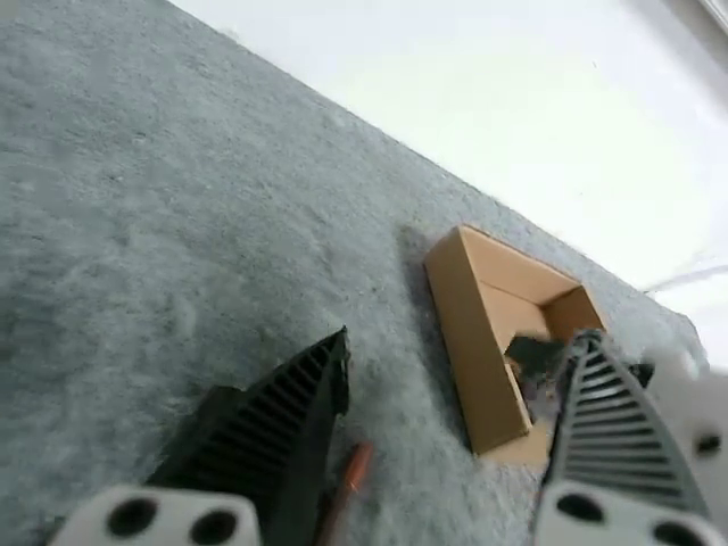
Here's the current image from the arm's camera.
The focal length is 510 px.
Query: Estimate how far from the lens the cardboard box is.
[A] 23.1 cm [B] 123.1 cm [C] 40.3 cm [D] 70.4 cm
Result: [C]
